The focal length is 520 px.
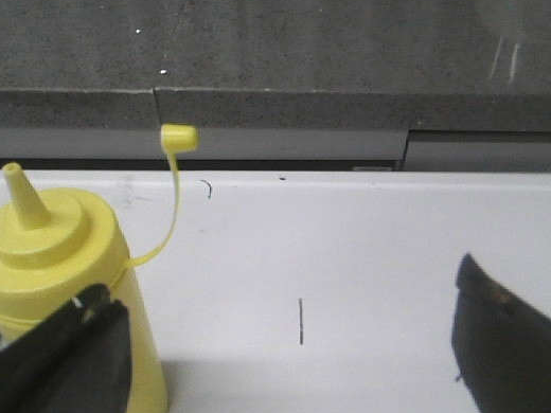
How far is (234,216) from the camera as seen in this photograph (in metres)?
0.457

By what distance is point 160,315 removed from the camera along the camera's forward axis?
15.15 inches

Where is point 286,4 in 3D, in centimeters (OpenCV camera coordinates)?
(1.2, -22.1, 56.0)

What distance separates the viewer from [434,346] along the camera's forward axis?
368mm

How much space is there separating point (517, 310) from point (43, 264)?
174 millimetres

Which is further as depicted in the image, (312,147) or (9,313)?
(312,147)

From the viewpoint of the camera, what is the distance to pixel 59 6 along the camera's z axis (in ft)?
1.813

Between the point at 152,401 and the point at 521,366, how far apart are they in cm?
25.7

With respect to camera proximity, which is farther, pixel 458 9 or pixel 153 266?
pixel 458 9

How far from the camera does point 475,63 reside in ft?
1.531

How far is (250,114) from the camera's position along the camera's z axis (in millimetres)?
448

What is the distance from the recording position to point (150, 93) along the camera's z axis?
1.415 feet

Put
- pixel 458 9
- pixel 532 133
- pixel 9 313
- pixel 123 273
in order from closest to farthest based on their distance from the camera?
1. pixel 9 313
2. pixel 123 273
3. pixel 532 133
4. pixel 458 9

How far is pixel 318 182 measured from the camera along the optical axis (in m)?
0.490

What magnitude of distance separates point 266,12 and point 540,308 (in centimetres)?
38.1

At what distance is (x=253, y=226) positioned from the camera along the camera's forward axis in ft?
1.473

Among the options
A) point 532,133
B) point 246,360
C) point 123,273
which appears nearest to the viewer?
point 123,273

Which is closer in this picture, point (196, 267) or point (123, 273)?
point (123, 273)

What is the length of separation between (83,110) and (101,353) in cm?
38.2

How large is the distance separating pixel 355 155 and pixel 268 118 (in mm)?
100

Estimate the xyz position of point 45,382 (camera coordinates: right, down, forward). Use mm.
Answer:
(-35, 27, 83)

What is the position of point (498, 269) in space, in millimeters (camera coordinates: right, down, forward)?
(175, 49, 416)

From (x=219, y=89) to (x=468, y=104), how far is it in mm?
209
